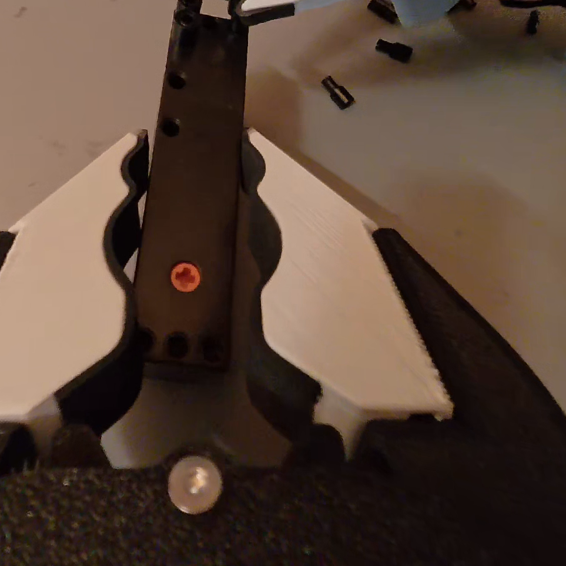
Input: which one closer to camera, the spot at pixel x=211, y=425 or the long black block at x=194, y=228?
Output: Looks like the long black block at x=194, y=228.
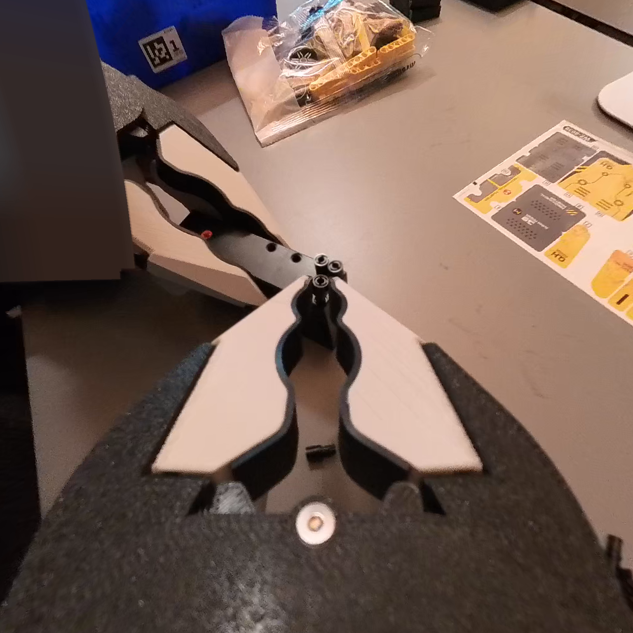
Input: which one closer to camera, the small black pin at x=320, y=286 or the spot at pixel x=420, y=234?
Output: Looks like the small black pin at x=320, y=286.
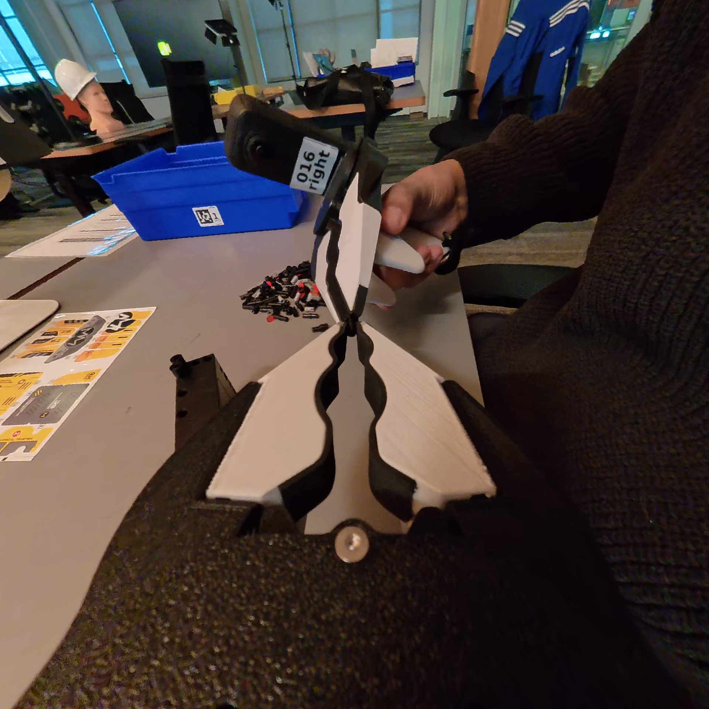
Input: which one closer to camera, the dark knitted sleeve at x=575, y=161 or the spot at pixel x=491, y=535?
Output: Looks like the spot at pixel x=491, y=535.
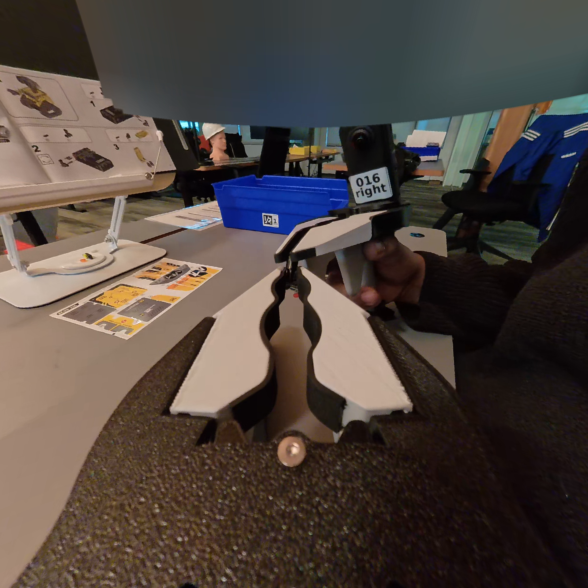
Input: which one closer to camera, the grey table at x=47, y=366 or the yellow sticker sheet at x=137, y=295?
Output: Looks like the grey table.
